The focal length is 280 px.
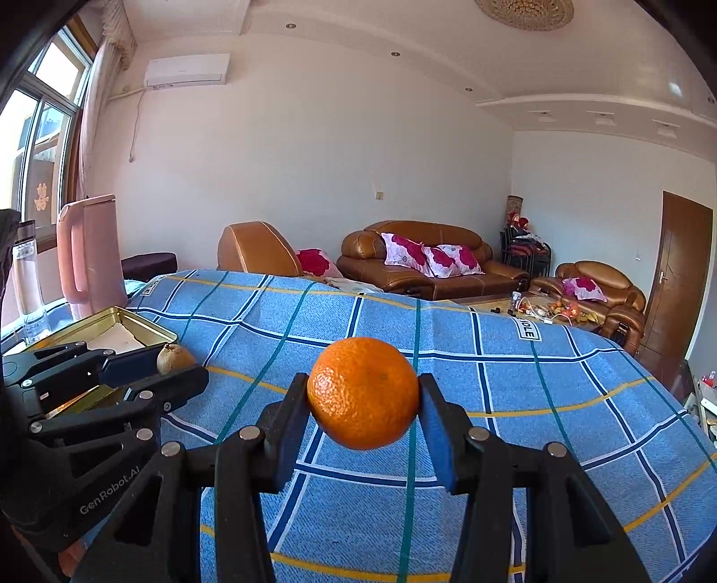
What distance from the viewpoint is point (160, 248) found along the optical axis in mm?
1935

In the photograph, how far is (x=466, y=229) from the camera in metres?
3.23

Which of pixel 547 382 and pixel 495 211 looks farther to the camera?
pixel 495 211

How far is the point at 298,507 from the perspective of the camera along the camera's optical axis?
0.472 feet

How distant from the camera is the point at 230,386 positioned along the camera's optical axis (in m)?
0.25

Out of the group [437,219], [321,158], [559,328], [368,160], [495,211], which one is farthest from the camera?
[495,211]

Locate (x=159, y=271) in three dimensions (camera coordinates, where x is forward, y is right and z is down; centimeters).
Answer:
(161.2, -148.4, -27.2)

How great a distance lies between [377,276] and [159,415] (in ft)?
6.98

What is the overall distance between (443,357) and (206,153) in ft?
8.35

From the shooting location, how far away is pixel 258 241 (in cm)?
129.1

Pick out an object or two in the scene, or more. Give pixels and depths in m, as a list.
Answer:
- orange (364, 393): 0.094 m

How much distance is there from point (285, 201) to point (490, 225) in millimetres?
3031

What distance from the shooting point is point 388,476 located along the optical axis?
0.579 feet

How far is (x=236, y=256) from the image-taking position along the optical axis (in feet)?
4.14

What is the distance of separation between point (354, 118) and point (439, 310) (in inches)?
109.96

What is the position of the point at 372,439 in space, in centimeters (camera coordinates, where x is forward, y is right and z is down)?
(9.1, 0.4, 4.7)

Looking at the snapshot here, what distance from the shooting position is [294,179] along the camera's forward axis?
7.638 feet

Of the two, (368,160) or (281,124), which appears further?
(368,160)
